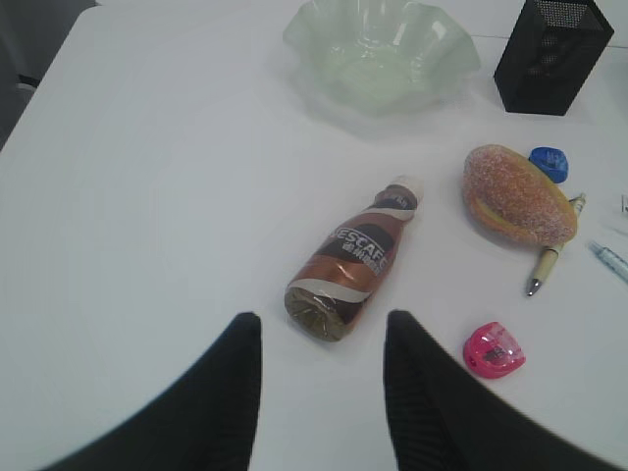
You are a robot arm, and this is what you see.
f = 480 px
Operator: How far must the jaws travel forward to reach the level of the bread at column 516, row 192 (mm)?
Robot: 290
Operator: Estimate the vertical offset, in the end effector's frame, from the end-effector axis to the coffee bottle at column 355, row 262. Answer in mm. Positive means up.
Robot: -83
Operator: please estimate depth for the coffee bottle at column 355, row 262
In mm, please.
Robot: 351
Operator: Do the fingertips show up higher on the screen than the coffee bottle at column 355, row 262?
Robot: no
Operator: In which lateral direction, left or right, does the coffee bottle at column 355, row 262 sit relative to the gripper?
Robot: right
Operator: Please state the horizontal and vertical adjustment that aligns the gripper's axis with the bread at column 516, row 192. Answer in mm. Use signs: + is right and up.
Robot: [166, -53]
